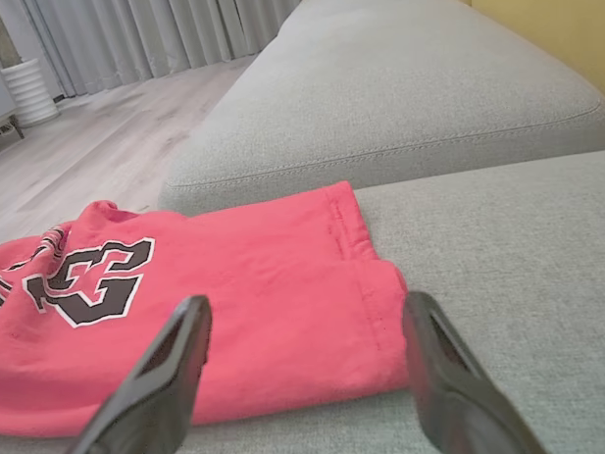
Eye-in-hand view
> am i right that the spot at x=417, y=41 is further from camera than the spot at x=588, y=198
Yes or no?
yes
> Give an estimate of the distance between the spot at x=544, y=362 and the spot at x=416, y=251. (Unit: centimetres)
9.6 centimeters
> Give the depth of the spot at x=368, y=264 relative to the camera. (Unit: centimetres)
22.6 centimeters
